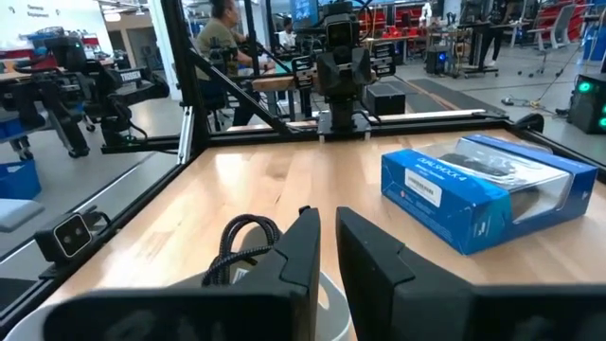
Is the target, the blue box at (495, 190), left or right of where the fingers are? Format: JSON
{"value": "right"}
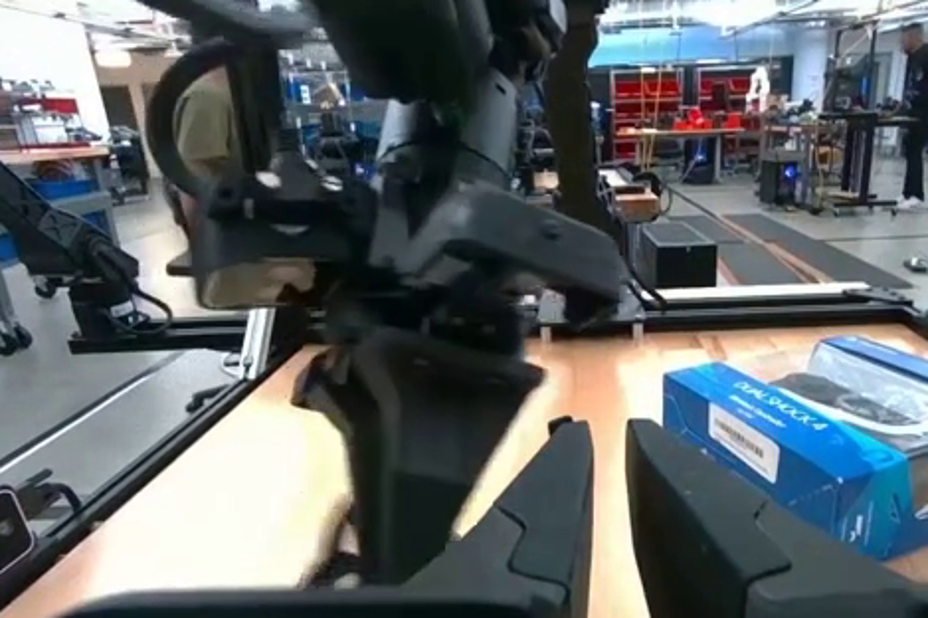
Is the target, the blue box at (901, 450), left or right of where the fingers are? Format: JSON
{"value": "right"}
